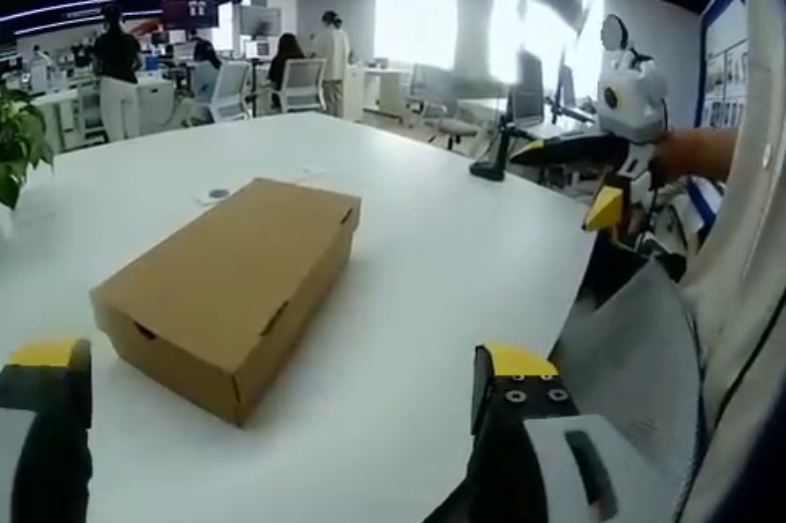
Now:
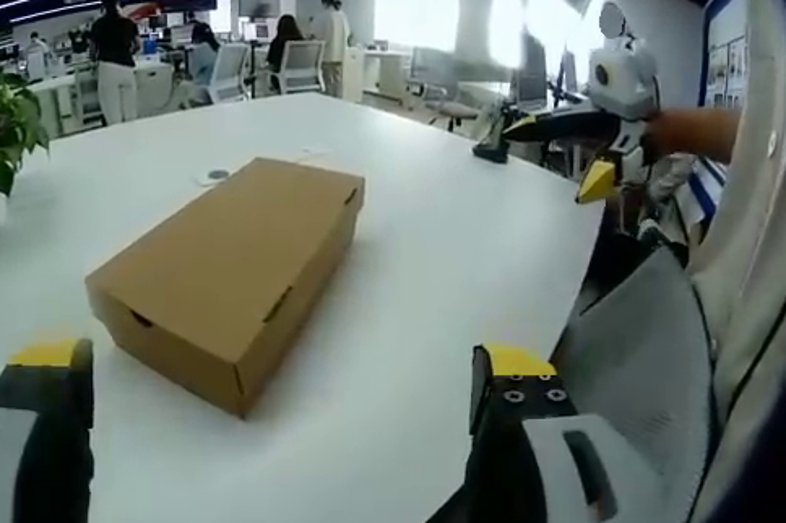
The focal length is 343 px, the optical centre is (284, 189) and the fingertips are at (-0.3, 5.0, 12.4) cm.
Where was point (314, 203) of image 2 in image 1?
[311, 223]
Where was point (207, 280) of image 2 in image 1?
[207, 295]
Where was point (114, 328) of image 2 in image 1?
[118, 341]
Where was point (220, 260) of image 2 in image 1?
[219, 277]
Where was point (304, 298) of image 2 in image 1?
[299, 315]
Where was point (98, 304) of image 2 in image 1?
[102, 317]
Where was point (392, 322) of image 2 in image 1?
[387, 338]
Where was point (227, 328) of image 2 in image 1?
[225, 341]
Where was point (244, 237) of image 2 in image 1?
[243, 256]
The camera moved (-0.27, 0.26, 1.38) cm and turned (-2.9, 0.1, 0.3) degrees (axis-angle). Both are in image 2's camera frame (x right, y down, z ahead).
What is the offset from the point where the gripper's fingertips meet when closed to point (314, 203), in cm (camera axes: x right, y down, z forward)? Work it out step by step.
In image 1: (311, 223)
Lens distortion: small
Without the rotation = (311, 223) rotated by (2.9, -0.1, -0.3) degrees = (310, 205)
Parallax in x = 310 − 314 = -4 px, too small to triangulate
Depth by eye ≈ 36.5 cm
Right of the camera = (x − centre x) × depth ÷ focal length = (314 − 284) × 36.5 ÷ 343 = 3.2 cm
Down from the camera = (y − centre y) × depth ÷ focal length = (203 − 189) × 36.5 ÷ 343 = 1.5 cm
Offset = (right, down, depth) − fingertips = (3.2, 1.5, 36.5) − (-0.3, 5.0, 12.4) = (3.5, -3.5, 24.1) cm
If I closed now, would that point be between the fingertips? no
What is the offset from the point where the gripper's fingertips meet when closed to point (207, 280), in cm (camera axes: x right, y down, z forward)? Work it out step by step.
In image 1: (207, 295)
Lens distortion: small
Without the rotation = (207, 295) rotated by (2.9, -0.1, -0.3) degrees = (208, 277)
Parallax in y = 277 − 280 = -3 px, too small to triangulate
Depth by eye ≈ 25.6 cm
Right of the camera ≈ -6.1 cm
Down from the camera ≈ 7.1 cm
Offset = (right, down, depth) − fingertips = (-6.1, 7.1, 25.6) − (-0.3, 5.0, 12.4) = (-5.8, 2.1, 13.2) cm
If I closed now, would that point be between the fingertips? no
